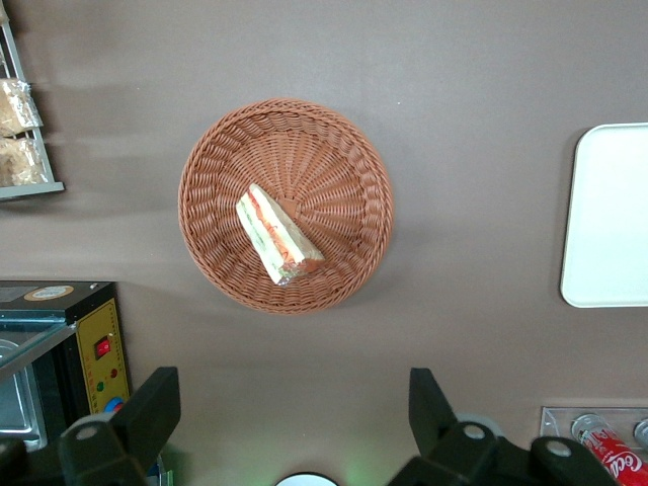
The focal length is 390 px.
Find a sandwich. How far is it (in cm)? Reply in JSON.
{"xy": [289, 255], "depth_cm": 47.9}
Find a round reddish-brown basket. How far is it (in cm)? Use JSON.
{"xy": [294, 147], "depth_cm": 55.1}
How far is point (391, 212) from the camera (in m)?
0.52
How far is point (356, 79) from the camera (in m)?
0.53
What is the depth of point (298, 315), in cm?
62.3
